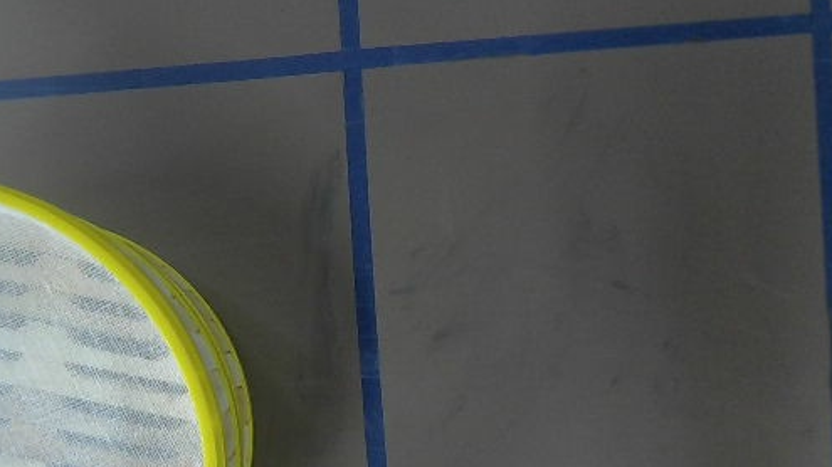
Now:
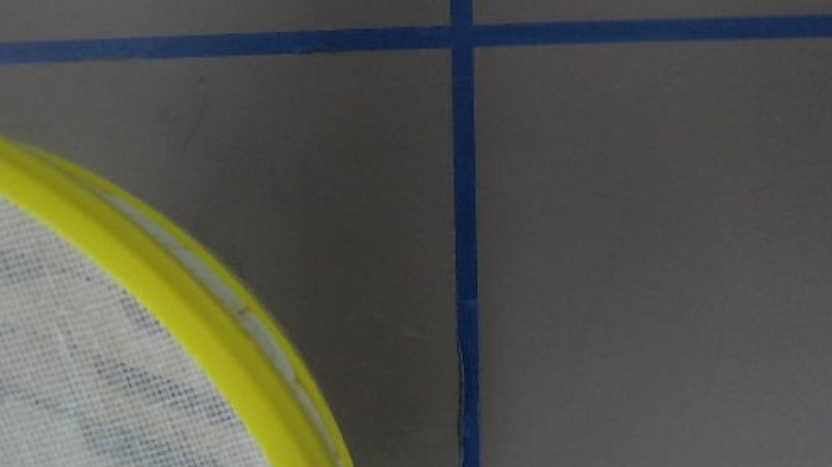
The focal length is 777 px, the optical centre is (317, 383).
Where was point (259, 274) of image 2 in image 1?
[640, 247]
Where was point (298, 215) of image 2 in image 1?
[675, 191]
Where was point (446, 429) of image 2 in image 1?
[818, 384]
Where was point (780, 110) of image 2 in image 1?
out of view
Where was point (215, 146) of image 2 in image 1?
[597, 132]
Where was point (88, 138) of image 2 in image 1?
[478, 129]
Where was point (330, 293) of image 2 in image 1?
[706, 261]
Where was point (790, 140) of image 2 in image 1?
out of view
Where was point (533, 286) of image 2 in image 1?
out of view
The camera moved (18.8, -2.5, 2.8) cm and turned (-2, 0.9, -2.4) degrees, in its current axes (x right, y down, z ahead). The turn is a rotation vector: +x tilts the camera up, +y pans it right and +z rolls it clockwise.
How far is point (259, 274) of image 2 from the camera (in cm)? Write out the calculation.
Same point in image 1: (640, 247)
Lens distortion: small
With the camera's turn undone = (640, 247) rotated by (2, -0.9, 2.4) degrees = (634, 233)
Parallax in x = 634 − 259 = 375 px
Pixels from centre = 634 − 317 = 317 px
Depth = (focal length × move right − pixels from centre × move ahead) / parallax = (777 × 18.8 − 317 × 2.8) / 375 = (14607.6 − 887.6) / 375 = 13720 / 375 = 36.6 cm
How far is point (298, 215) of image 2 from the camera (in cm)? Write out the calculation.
Same point in image 1: (675, 191)
Lens distortion: small
With the camera's turn undone = (675, 191) rotated by (2, -0.9, 2.4) degrees = (672, 178)
Parallax in x = 672 − 298 = 374 px
Pixels from centre = 672 − 317 = 355 px
Depth = (focal length × move right − pixels from centre × move ahead) / parallax = (777 × 18.8 − 355 × 2.8) / 374 = (14607.6 − 994) / 374 = 13613.6 / 374 = 36.4 cm
